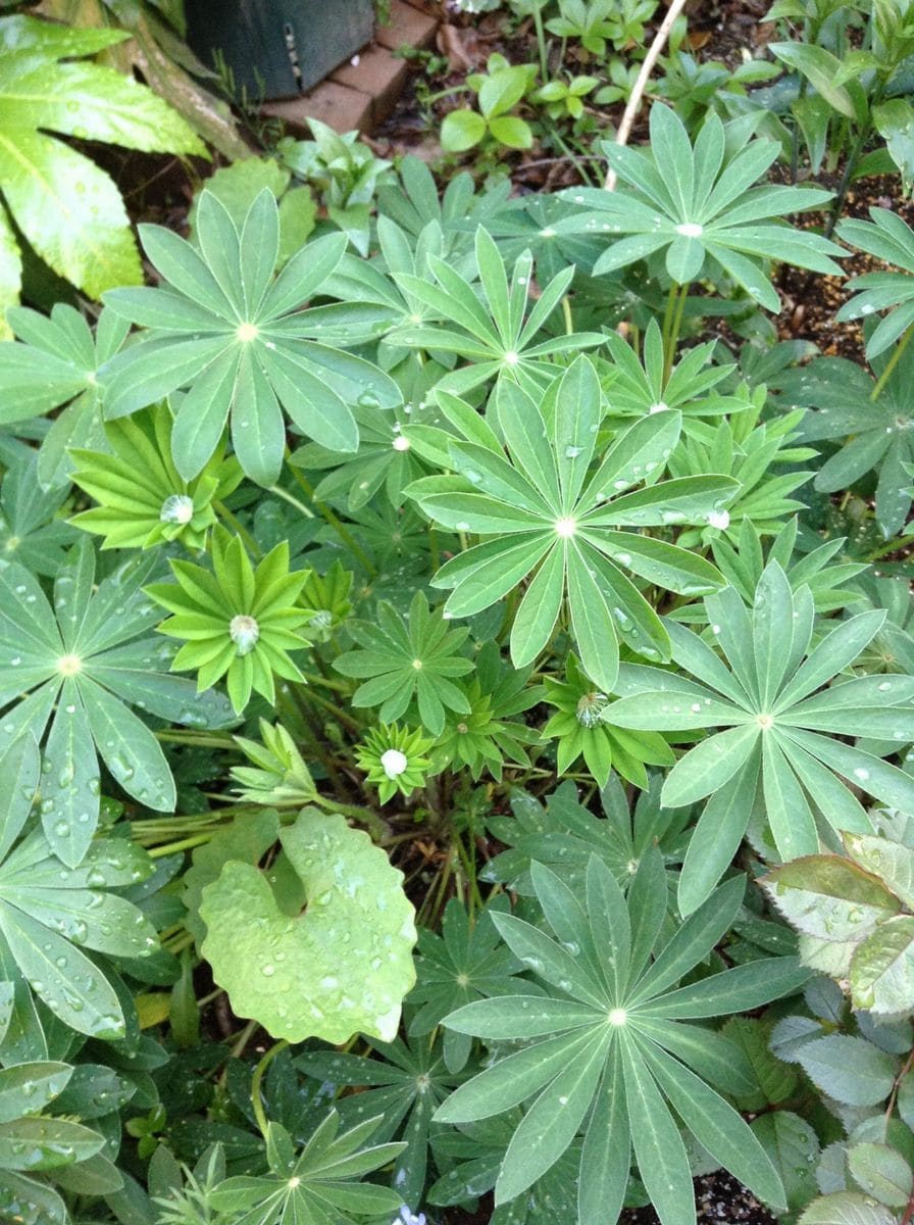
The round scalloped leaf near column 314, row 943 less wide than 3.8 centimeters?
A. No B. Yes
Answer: A
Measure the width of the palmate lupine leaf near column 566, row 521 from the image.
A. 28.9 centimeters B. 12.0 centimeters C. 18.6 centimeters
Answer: B
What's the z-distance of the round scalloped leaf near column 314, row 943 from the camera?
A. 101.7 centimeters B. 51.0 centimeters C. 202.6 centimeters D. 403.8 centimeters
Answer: B
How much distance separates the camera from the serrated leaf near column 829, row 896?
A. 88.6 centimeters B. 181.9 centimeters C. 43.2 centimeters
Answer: C
